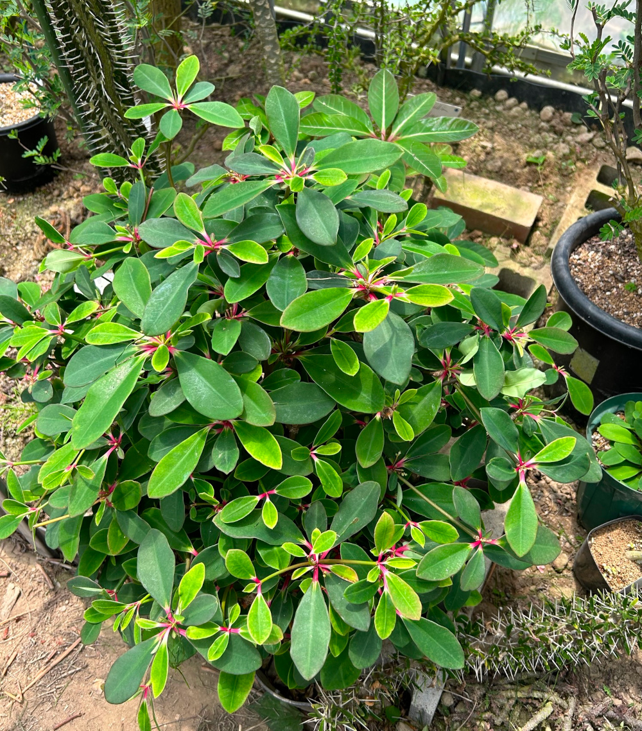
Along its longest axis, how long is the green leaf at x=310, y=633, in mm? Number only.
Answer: 95
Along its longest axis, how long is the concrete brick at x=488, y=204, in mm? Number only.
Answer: 204
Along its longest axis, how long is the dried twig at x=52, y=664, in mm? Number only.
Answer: 111
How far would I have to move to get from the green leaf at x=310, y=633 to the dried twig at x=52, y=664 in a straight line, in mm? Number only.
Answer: 576
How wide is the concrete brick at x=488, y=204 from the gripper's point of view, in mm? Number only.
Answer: 103
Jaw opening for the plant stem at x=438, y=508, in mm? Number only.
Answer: 4
